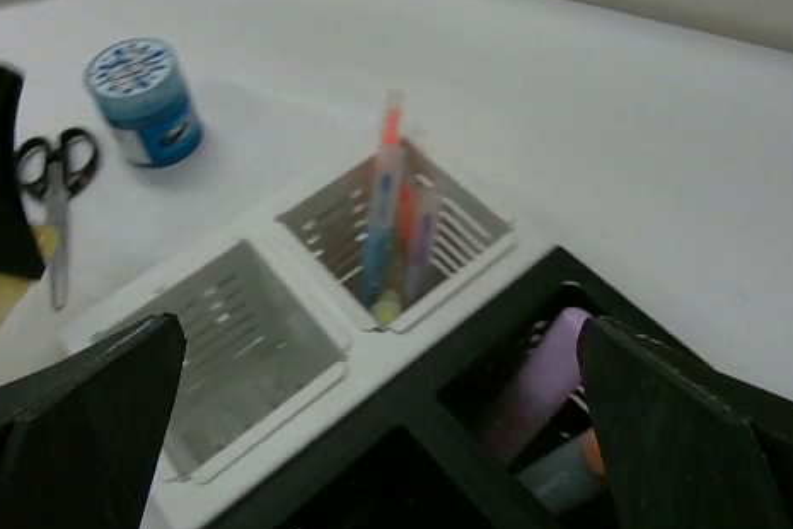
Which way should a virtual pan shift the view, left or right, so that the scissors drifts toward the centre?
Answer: left
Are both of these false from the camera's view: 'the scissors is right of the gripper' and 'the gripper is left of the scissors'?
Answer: yes
